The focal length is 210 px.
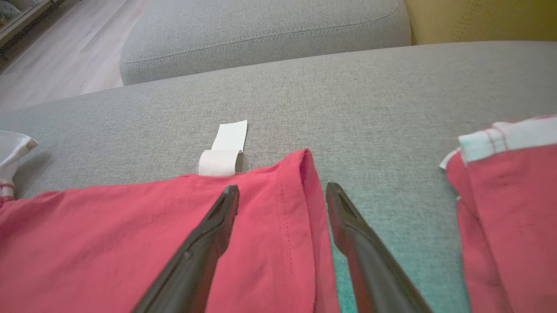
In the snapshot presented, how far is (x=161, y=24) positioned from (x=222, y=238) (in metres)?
0.47

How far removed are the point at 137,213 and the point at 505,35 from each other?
0.46m

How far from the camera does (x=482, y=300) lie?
91 mm

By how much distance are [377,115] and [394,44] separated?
268 mm

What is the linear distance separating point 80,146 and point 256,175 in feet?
0.63

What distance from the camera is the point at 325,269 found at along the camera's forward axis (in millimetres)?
109

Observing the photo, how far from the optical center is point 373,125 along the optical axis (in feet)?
0.52

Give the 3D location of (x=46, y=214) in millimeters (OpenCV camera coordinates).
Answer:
(-167, 29, 146)

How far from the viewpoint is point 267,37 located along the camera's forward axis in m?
0.34

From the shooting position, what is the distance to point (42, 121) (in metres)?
0.25

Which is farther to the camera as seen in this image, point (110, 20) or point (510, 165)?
point (110, 20)

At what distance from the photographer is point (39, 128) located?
0.801 feet

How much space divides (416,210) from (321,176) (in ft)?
0.19

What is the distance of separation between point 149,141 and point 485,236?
0.763 ft

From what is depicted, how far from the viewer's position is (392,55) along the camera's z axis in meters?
0.22

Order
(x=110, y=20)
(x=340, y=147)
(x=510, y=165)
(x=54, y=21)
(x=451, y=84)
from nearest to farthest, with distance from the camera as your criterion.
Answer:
(x=510, y=165) < (x=340, y=147) < (x=451, y=84) < (x=110, y=20) < (x=54, y=21)

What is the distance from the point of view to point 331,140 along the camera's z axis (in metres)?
0.15

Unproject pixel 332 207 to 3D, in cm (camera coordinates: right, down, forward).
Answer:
(2.3, 1.4, 9.3)

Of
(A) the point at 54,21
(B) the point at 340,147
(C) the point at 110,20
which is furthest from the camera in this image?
(A) the point at 54,21

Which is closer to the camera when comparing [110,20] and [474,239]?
[474,239]

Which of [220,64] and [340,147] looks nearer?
[340,147]

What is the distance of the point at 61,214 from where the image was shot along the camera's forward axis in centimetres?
14.4

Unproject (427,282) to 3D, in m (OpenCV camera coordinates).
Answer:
(0.073, 0.053, 0.102)
